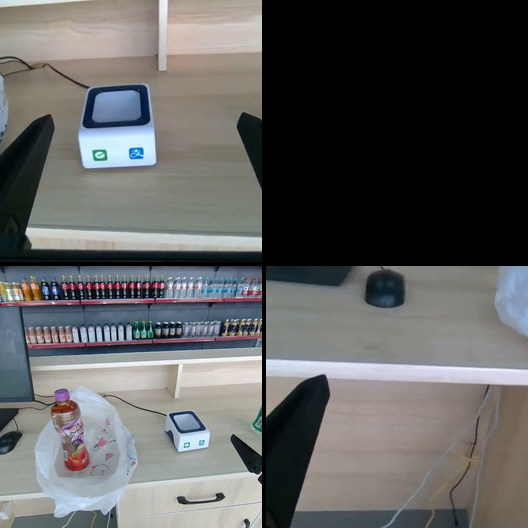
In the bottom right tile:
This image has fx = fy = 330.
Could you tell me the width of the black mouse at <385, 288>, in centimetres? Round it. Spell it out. five centimetres
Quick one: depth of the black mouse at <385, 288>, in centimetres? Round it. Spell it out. forty-one centimetres
